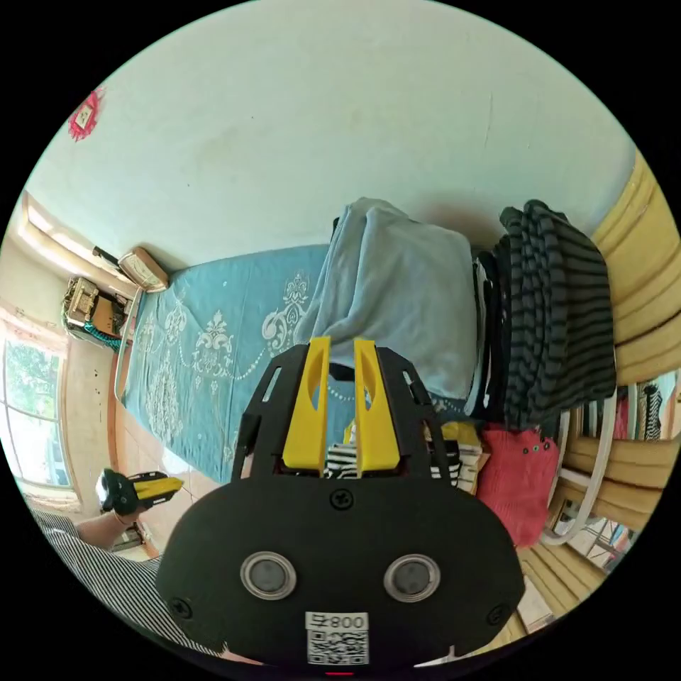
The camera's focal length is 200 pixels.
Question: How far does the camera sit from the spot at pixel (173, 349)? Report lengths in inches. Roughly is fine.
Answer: 40 in

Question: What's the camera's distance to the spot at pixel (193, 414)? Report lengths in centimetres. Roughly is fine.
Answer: 88 cm

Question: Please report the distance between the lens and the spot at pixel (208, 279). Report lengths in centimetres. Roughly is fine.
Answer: 108 cm

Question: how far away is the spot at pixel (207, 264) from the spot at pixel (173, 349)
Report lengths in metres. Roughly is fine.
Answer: 0.62 m

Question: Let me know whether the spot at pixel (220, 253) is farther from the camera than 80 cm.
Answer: yep

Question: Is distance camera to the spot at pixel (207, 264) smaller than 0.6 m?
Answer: nope

